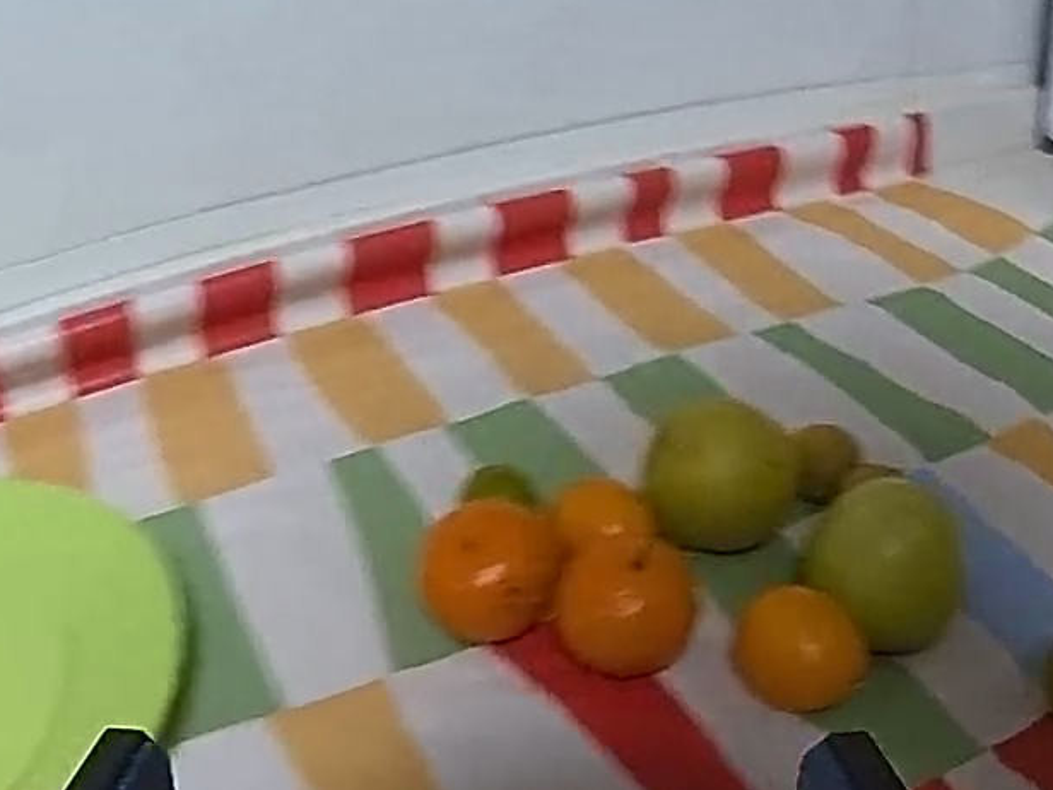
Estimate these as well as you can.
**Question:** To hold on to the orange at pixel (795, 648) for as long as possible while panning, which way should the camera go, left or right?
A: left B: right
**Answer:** B

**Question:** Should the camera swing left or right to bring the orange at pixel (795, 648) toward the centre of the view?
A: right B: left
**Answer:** A

